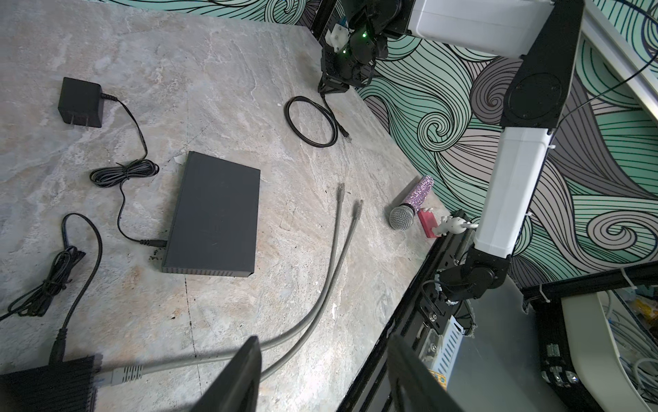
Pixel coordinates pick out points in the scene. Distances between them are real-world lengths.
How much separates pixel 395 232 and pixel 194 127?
0.437m

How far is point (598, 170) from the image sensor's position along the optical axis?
1.689ft

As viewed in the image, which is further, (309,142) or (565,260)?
(565,260)

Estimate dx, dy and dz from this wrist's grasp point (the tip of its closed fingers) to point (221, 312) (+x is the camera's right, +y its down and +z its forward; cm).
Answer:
(-12.7, 6.6, 19.3)

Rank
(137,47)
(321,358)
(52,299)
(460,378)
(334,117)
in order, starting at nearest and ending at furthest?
(52,299) → (321,358) → (137,47) → (460,378) → (334,117)

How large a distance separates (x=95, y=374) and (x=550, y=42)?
567 mm

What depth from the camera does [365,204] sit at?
0.508m

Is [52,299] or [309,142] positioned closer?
[52,299]

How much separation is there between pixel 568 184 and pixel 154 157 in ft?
2.815

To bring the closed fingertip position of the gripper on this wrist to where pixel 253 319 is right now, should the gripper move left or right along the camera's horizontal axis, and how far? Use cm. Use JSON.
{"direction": "left", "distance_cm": 9.1}

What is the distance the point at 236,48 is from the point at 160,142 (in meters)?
0.310

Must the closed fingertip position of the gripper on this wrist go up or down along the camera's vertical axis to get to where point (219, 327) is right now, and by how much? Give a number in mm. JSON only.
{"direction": "down", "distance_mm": 80}

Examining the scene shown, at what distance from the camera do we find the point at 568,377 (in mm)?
507

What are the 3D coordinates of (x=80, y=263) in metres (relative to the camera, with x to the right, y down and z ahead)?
(-0.257, 0.050, 0.242)

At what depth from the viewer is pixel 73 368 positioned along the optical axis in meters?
0.193

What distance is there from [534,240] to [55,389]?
91.8 cm

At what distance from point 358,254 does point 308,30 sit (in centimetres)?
68.9

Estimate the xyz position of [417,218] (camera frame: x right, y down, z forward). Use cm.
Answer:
(23.6, 1.6, 58.3)

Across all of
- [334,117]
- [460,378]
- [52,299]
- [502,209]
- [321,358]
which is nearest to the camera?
[52,299]

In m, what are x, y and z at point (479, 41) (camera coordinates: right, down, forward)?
(0.218, -0.223, 0.322)

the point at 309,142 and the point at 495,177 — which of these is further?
the point at 309,142

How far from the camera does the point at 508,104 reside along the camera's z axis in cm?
30.4

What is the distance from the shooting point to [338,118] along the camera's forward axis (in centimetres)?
59.9

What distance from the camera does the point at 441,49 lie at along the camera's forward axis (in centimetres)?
60.6

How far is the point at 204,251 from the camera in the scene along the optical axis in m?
0.284

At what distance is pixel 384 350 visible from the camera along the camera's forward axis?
1.239 ft

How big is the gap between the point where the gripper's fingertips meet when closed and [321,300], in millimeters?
271
